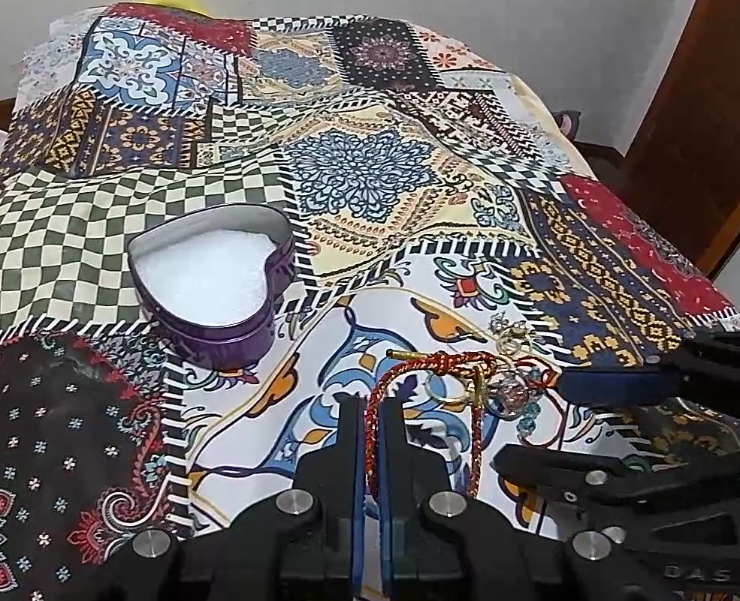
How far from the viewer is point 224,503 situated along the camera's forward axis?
16.4 cm

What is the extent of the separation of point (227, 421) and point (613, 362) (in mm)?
199

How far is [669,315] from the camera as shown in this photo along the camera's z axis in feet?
0.911

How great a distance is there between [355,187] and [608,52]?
1.902m

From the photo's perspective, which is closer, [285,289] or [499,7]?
[285,289]

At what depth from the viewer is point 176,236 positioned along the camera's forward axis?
25.7 cm

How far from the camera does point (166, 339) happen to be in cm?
23.8

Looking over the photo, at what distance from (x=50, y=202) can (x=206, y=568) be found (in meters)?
0.317

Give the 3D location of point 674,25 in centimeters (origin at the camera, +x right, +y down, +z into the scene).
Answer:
(138.6, -125.5, 148.3)

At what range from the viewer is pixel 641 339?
25.7 cm

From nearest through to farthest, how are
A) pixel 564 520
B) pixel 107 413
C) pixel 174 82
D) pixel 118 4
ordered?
1. pixel 564 520
2. pixel 107 413
3. pixel 174 82
4. pixel 118 4

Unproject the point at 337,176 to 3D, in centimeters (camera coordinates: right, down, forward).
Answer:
(-2.5, -9.5, 34.5)

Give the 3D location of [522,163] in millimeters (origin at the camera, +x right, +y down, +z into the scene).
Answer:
(151, -135, 426)

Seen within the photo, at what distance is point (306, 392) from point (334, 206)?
0.162 metres

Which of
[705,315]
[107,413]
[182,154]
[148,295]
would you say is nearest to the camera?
[107,413]

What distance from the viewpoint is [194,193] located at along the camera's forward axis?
314 mm

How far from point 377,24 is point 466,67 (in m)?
0.193

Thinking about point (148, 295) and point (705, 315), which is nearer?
point (148, 295)

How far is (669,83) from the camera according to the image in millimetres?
1606

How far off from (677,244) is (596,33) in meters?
0.967

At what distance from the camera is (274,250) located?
25.0cm

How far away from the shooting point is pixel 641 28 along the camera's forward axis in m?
1.515

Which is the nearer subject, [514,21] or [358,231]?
[358,231]
